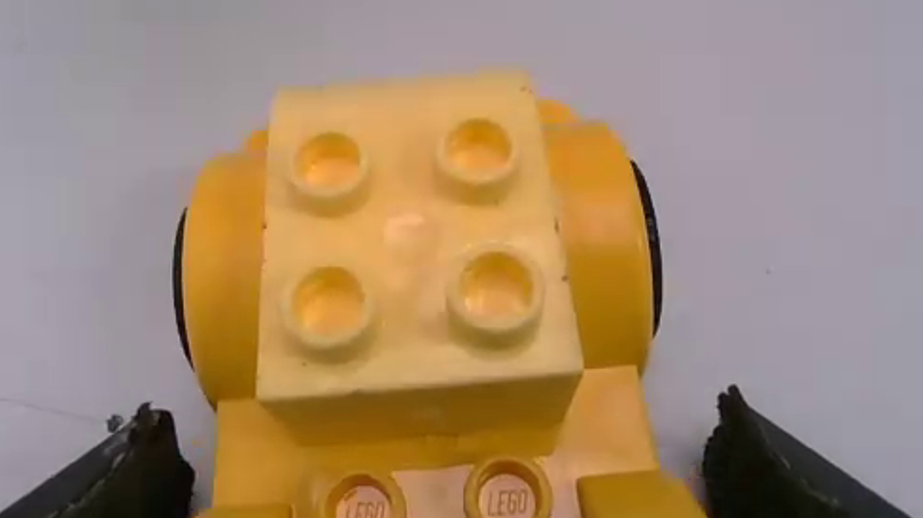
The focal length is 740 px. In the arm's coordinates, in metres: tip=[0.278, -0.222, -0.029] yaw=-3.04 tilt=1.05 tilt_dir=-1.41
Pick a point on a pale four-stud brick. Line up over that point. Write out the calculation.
Pale four-stud brick: pixel (409, 229)
Going straight down, the gripper lands at: (438, 450)
Offset right in the picture ≈ 0.001 m
Offset up in the picture ≈ 0.015 m
Picture right, in the arm's axes = (cos(yaw), sin(yaw)) = (cos(-3.04), sin(-3.04)) = (-0.995, -0.101)
Picture up, in the arm's axes = (-sin(yaw), cos(yaw)) = (0.101, -0.995)
Move = offset right × picture right + offset up × picture up = 0.001 × (-0.995, -0.101) + 0.015 × (0.101, -0.995) = (0.001, -0.015) m
Target = tip + move = (0.278, -0.222) + (0.001, -0.015) = (0.279, -0.237) m
Distance to move = √(0.001² + (-0.015)²) = 0.015 m
Already lined up (within 0.02 m)? 0.015 < 0.02, so yes
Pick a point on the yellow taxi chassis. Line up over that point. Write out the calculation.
Yellow taxi chassis: pixel (606, 233)
Going straight down, the gripper lands at: (438, 450)
Offset right in the picture ≈ 0.022 m
Offset up in the picture ≈ 0.020 m
Picture right, in the arm's axes = (cos(yaw), sin(yaw)) = (cos(-3.04), sin(-3.04)) = (-0.995, -0.101)
Picture up, in the arm's axes = (-sin(yaw), cos(yaw)) = (0.101, -0.995)
Move = offset right × picture right + offset up × picture up = 0.022 × (-0.995, -0.101) + 0.020 × (0.101, -0.995) = (-0.020, -0.022) m
Target = tip + move = (0.278, -0.222) + (-0.020, -0.022) = (0.258, -0.244) m
Distance to move = √((-0.020)² + (-0.022)²) = 0.030 m
Already lined up (within 0.02 m)? 0.030 ≥ 0.02, so no
